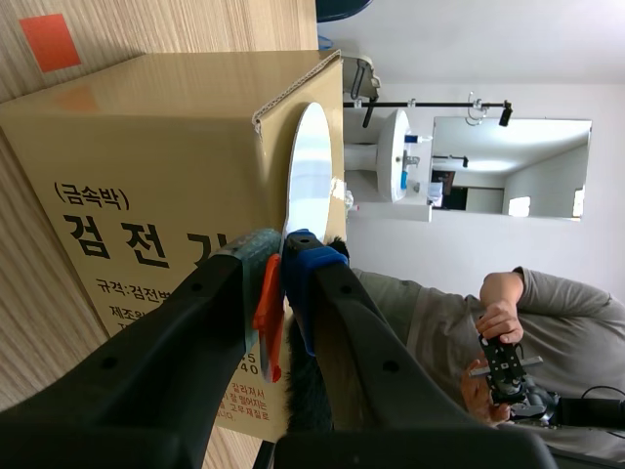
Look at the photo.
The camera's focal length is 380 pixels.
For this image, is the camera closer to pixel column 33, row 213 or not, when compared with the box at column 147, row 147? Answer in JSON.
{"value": false}

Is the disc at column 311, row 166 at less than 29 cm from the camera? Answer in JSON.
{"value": true}

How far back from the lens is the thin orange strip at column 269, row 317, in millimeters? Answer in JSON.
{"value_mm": 99}

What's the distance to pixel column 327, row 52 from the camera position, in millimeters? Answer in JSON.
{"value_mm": 178}

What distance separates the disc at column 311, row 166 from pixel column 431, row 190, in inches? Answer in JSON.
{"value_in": 94}

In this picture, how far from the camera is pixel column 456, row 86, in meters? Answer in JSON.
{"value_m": 2.29}

